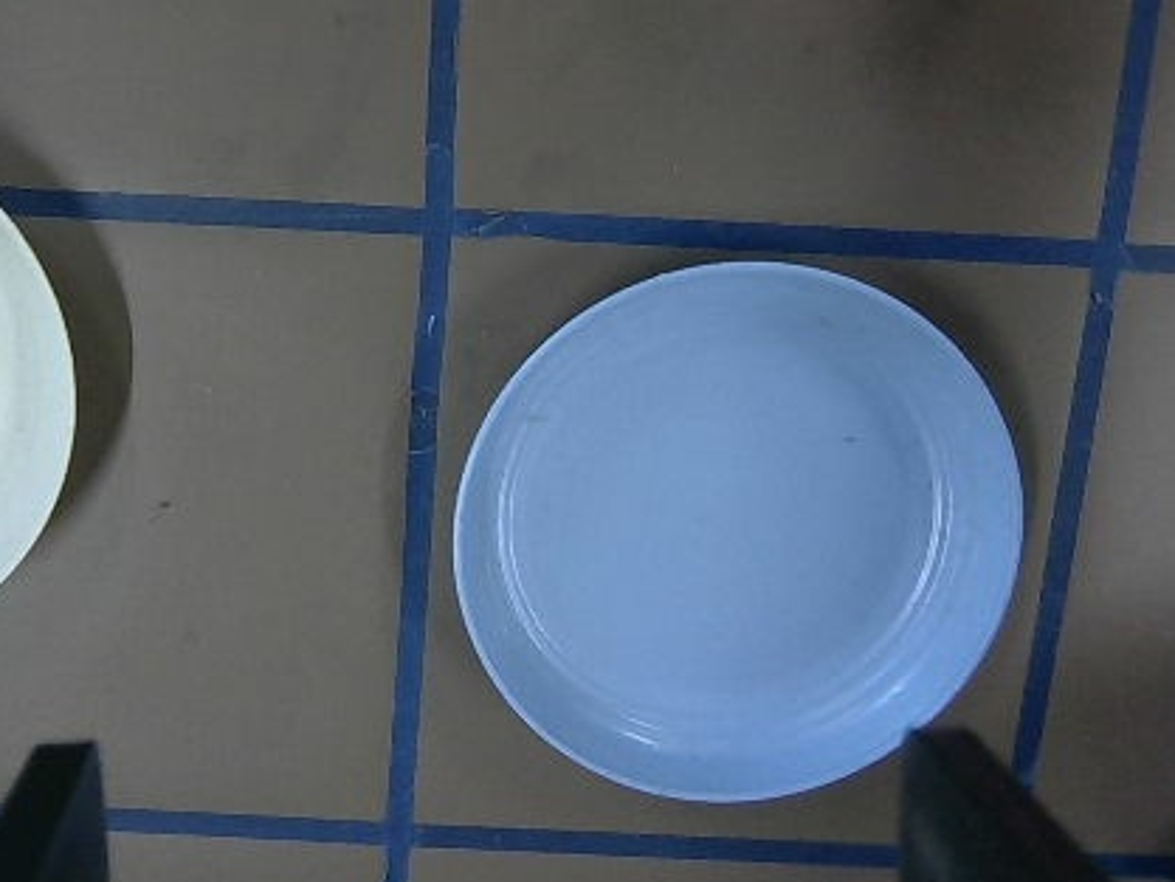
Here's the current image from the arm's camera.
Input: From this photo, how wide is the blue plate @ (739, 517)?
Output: Roughly 198 millimetres.
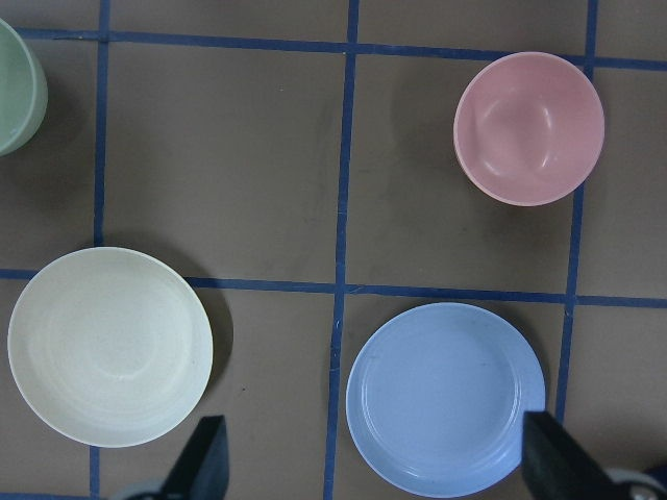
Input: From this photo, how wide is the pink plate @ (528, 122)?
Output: Roughly 133 millimetres.
